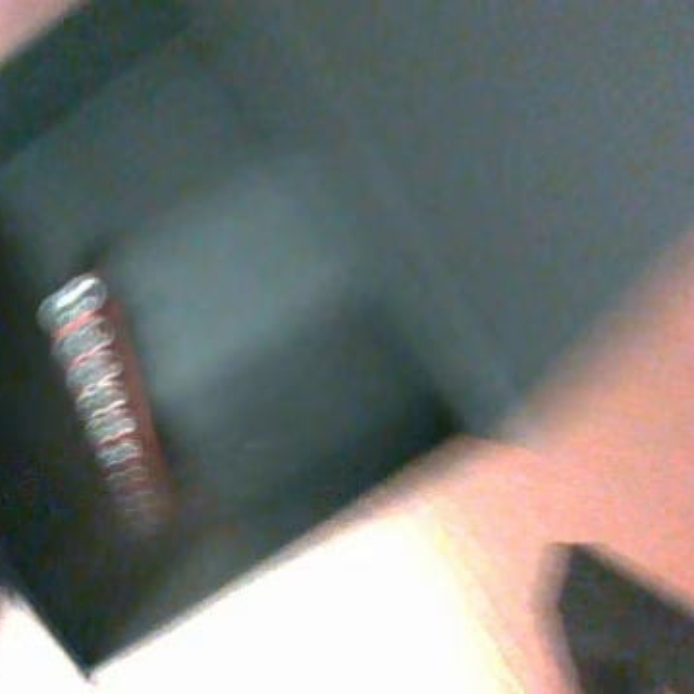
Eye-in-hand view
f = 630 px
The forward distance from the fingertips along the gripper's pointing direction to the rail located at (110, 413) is 16.1 cm.
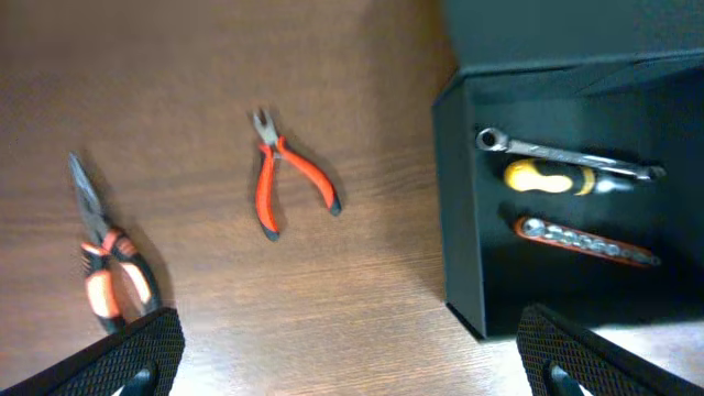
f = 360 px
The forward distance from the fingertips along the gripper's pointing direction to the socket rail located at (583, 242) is 18.0 cm.
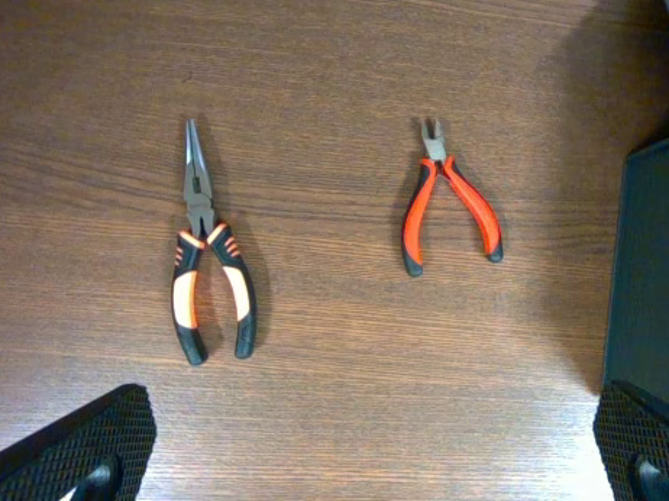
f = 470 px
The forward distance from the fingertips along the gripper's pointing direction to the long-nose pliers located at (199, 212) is 22.0 cm.
